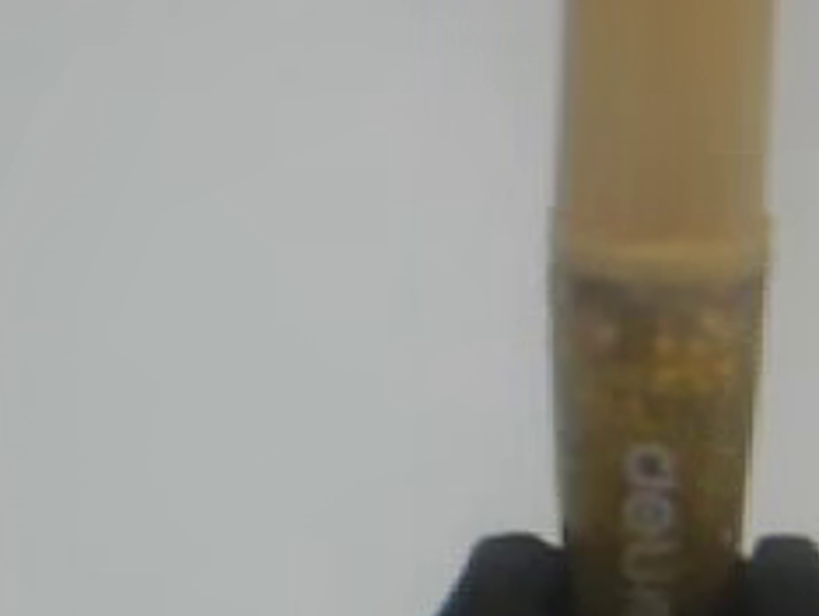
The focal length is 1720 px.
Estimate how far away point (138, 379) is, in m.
0.42
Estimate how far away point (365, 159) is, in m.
0.52
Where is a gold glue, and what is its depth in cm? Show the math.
Pixel: (666, 302)
Endpoints: (555, 405), (755, 413)
Size in the image = sqrt((755 - 555)**2 + (413 - 405)**2) = 200 px
Real size ~ 1.2 cm
Distance = focal length * real size / size in the image = 1720 * 1.2 / 200 = 10.3 cm
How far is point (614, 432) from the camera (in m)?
0.10
